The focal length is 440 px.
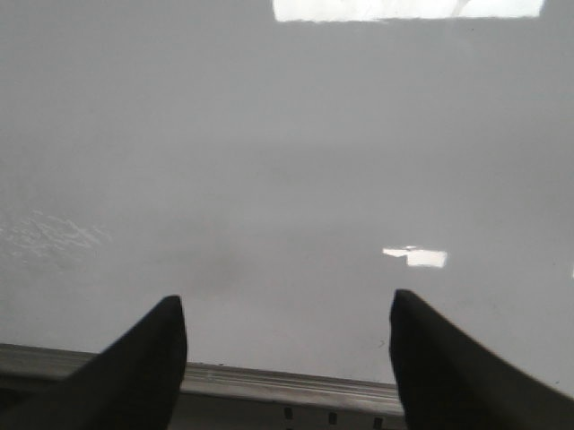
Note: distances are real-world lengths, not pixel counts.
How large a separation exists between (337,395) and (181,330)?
200 millimetres

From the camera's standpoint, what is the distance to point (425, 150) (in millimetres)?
270

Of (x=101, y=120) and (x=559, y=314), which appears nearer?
(x=559, y=314)

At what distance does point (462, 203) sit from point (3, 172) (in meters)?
0.308

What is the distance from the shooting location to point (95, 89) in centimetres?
29.5

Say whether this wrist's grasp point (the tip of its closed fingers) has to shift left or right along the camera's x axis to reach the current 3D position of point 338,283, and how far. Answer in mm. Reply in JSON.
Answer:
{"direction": "right", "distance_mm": 30}

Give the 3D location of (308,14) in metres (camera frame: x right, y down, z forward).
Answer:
(0.011, -0.118, 0.273)

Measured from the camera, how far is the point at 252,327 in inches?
11.34

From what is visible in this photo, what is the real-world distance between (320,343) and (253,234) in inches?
3.24

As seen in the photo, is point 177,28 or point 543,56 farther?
point 177,28

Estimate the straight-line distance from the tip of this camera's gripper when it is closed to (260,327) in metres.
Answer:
0.178

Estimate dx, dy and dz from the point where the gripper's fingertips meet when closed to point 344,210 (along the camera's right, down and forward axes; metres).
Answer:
(0.034, -0.029, 0.160)

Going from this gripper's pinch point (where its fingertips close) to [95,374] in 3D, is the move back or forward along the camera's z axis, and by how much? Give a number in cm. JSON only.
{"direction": "back", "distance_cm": 4.1}

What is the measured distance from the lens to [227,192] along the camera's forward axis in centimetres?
28.7

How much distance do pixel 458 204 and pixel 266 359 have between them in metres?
0.156

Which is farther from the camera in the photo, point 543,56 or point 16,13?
point 16,13

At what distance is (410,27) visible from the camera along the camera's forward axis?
267 mm

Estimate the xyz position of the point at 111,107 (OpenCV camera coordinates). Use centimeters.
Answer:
(-11.9, -6.6, 29.5)

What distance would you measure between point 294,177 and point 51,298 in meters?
0.189

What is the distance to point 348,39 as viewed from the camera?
0.272m

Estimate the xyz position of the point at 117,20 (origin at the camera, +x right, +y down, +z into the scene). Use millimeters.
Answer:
(-113, -122, 290)

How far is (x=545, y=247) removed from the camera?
0.864ft

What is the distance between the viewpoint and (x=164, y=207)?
0.293 meters

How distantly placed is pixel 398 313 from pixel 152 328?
2.26 inches

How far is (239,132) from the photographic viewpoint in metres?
0.284
